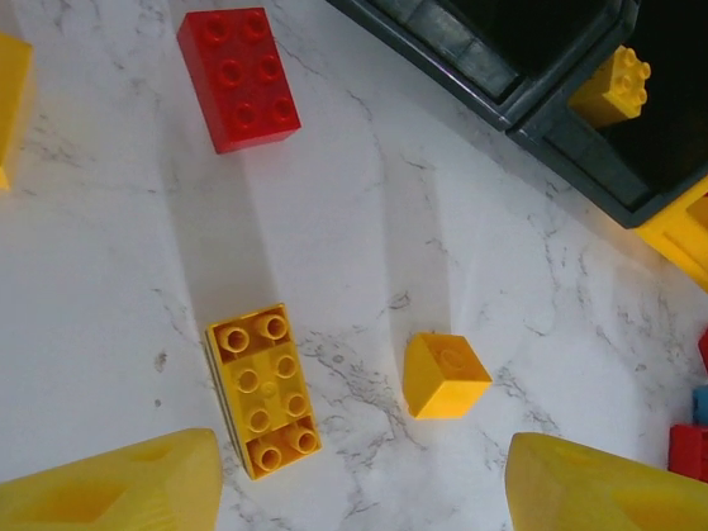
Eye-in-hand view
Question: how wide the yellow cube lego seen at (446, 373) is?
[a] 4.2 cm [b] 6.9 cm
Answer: [a] 4.2 cm

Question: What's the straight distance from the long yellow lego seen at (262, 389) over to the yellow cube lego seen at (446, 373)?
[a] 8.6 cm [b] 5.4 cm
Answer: [a] 8.6 cm

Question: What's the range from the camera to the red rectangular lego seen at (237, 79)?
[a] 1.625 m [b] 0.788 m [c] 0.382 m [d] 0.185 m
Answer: [d] 0.185 m

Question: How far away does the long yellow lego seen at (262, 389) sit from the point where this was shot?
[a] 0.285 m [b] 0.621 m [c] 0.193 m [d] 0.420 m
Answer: [c] 0.193 m

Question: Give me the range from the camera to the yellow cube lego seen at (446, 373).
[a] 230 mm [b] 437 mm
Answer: [a] 230 mm

